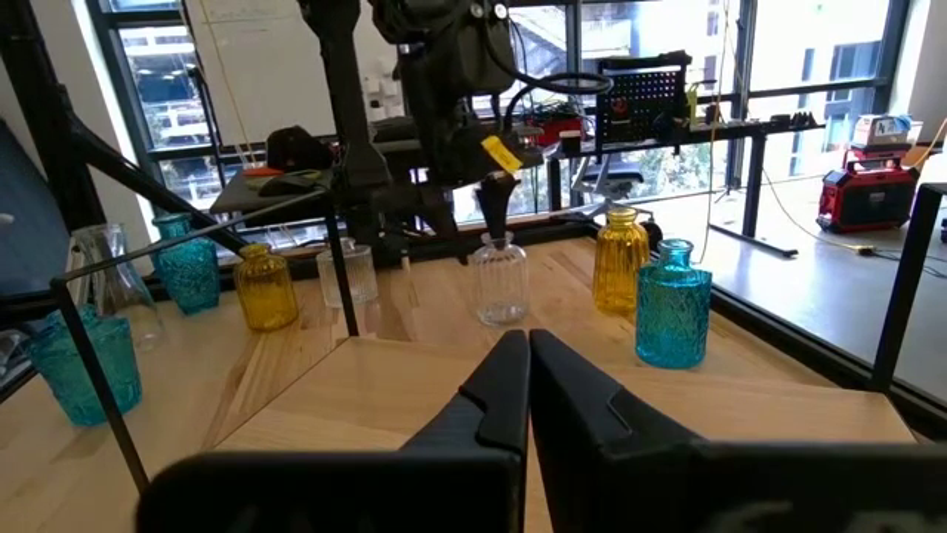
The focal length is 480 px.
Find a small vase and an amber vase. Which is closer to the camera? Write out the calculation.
Small vase: pixel (185, 261), depth ≈ 61.6 cm
Amber vase: pixel (623, 253), depth ≈ 53.2 cm
Comparison: 53.2 < 61.6
Closer to the camera: amber vase
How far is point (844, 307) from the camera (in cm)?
230.6
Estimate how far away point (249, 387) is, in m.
0.460
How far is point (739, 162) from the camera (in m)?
3.551
